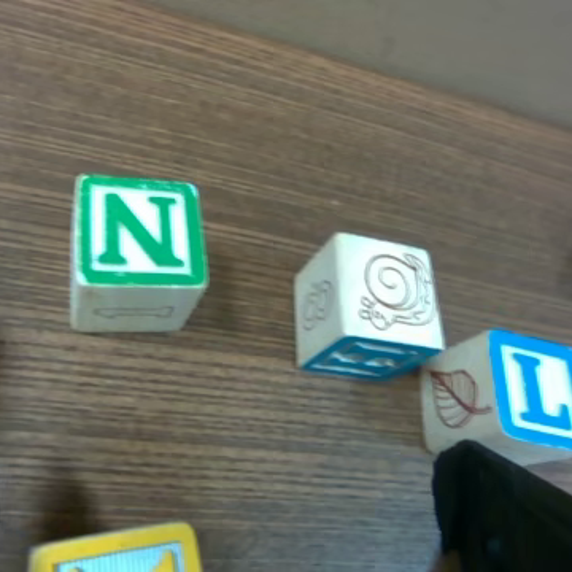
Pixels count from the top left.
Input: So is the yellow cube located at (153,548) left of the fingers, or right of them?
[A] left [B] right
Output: [A] left
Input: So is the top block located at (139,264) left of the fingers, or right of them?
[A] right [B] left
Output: [B] left
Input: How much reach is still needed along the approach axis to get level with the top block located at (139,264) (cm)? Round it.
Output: 4 centimetres
